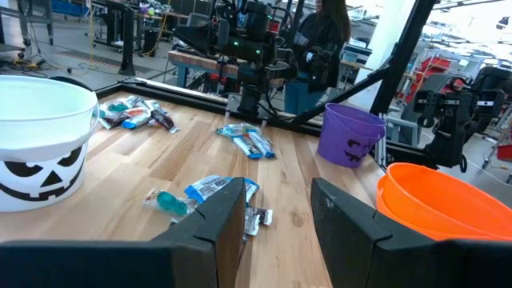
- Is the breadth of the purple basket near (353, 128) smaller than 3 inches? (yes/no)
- No
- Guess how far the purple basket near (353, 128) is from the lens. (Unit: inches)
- 22.7 inches
